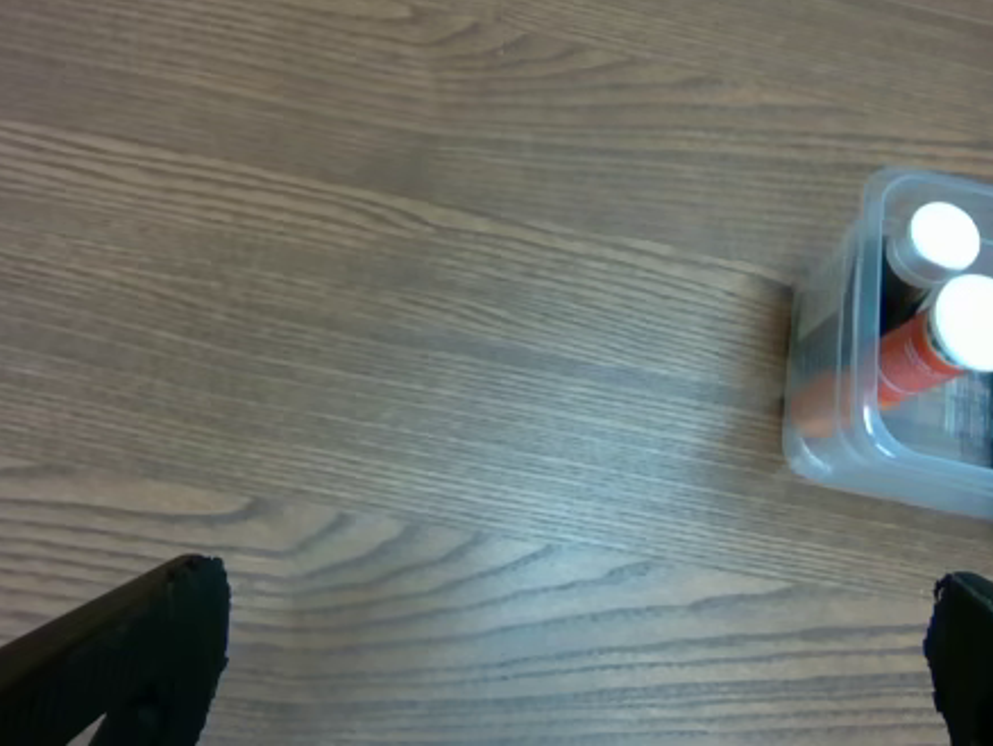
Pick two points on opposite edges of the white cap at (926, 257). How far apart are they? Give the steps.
Physical span: about 3.6 cm
Endpoints: (905, 283), (965, 211)
Span in pixels = sqrt((965 - 905)^2 + (283 - 211)^2) = 94 px
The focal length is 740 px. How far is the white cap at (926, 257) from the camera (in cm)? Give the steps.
Distance from the camera = focal length * physical span / span in pixels = 740 * 3.6 / 94 = 28.3 cm
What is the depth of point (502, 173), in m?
0.396
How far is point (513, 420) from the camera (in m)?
0.355
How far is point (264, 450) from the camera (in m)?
0.332
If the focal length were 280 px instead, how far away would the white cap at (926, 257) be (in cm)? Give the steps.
Distance from the camera = focal length * physical span / span in pixels = 280 * 3.6 / 94 = 10.7 cm
